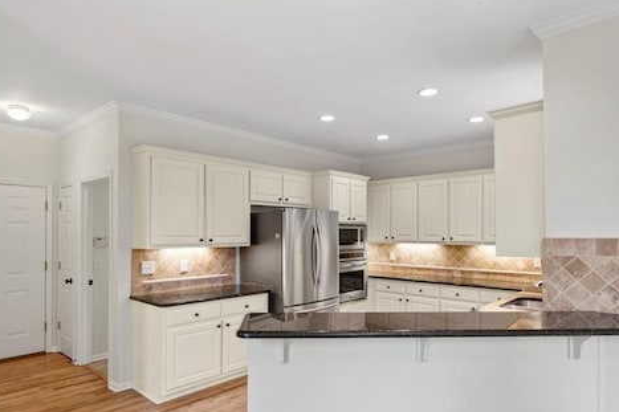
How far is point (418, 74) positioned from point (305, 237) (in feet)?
7.03

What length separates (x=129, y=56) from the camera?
283cm

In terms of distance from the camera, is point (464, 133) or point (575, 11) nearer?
point (575, 11)

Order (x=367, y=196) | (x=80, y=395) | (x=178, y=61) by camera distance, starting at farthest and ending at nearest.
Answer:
(x=367, y=196) → (x=80, y=395) → (x=178, y=61)

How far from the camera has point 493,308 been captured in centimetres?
296

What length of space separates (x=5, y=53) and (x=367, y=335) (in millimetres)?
2991

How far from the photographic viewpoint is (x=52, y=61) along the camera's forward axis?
9.70ft

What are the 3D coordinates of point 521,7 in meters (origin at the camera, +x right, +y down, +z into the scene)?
(1.10, -1.02, 2.12)

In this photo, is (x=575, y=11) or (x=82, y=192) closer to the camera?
(x=575, y=11)

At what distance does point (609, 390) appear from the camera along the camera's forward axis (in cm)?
184

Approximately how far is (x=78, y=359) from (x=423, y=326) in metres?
4.14

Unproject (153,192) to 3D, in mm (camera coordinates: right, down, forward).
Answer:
(-1408, -107, 3734)

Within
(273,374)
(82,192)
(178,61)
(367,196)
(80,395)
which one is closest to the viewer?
(273,374)

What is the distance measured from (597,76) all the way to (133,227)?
373cm

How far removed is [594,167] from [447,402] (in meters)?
1.43

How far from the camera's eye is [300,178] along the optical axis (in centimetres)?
511

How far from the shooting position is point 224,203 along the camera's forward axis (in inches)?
167

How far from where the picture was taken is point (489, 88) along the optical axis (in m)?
3.31

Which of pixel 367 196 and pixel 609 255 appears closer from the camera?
pixel 609 255

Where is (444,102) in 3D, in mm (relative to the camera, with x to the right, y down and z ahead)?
(1241, -933, 3714)

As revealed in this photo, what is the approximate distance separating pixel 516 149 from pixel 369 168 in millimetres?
3952

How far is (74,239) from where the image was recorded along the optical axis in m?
4.58

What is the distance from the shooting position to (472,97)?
3542 millimetres
